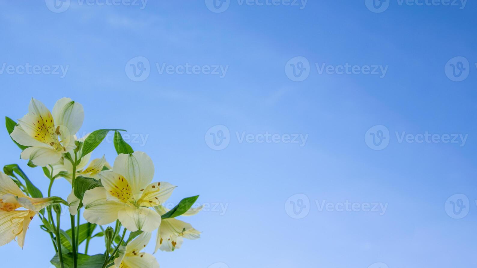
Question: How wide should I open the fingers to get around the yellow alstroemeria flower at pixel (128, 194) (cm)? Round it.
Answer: 7 cm

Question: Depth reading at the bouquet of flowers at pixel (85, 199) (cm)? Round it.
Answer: 46 cm

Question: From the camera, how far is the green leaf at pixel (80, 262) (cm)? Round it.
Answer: 49 cm

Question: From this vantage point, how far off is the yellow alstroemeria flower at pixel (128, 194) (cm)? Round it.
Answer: 47 cm

